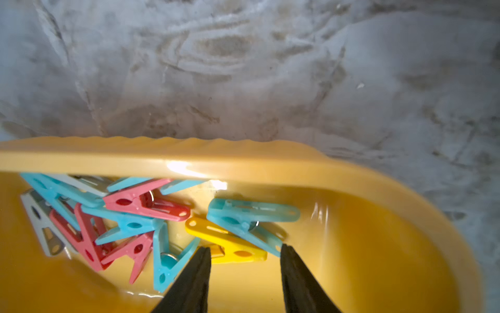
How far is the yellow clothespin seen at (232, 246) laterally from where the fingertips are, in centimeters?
1.0 cm to the left.
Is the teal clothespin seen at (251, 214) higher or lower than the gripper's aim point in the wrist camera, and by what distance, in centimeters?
1.0 cm up.
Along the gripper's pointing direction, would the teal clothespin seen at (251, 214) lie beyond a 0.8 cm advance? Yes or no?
Yes.
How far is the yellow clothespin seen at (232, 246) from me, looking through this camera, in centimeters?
11.7 cm.
